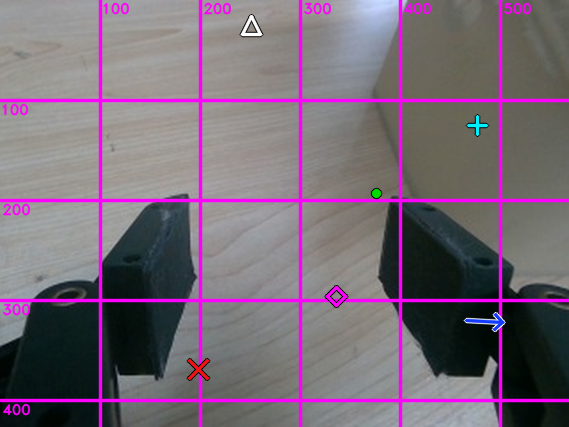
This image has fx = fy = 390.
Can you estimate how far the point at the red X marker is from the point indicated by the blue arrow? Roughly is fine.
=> 10 cm
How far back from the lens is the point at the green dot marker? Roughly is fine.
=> 20 cm
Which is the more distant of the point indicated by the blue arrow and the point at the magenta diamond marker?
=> The point at the magenta diamond marker
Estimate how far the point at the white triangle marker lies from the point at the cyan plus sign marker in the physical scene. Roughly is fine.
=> 17 cm
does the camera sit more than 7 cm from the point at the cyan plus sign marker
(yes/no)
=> Yes
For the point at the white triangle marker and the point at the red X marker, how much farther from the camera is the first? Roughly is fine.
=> 13 cm
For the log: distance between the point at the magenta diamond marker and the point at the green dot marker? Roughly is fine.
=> 6 cm
